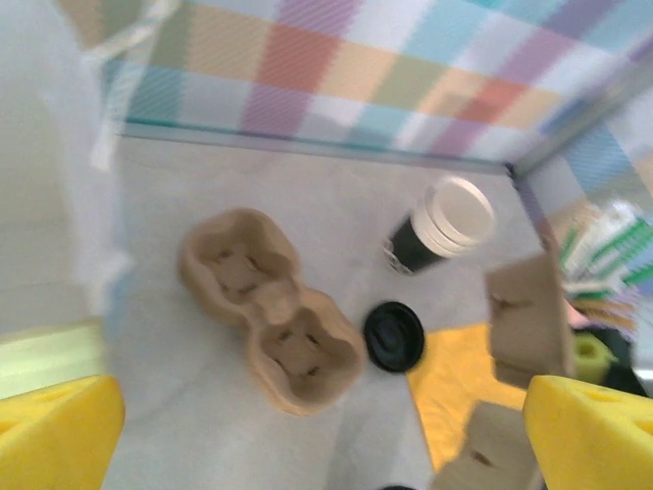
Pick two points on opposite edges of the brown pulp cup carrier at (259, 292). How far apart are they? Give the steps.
True span ≈ 21.2 cm
Endpoints: (207, 221), (337, 397)
Apparent span = √((337 - 207)² + (397 - 221)²) = 219 px
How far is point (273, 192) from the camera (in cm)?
55.2
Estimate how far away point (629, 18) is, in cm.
56.6
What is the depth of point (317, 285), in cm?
51.2
